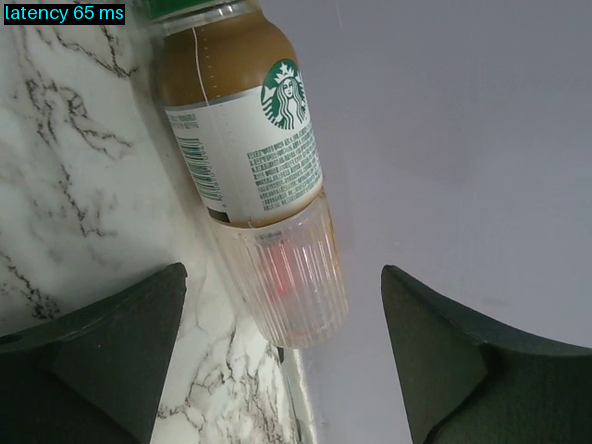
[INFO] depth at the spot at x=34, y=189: 102 millimetres.
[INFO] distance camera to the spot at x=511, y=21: 143 millimetres.
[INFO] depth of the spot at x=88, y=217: 116 millimetres.
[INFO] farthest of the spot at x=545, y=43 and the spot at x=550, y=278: The spot at x=550, y=278.
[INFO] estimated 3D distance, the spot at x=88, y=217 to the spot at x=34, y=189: 18 millimetres.
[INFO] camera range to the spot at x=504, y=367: 61 millimetres.
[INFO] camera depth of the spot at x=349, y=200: 208 millimetres.
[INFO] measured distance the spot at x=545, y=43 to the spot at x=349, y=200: 111 millimetres.
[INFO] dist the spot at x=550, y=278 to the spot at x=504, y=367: 146 millimetres.
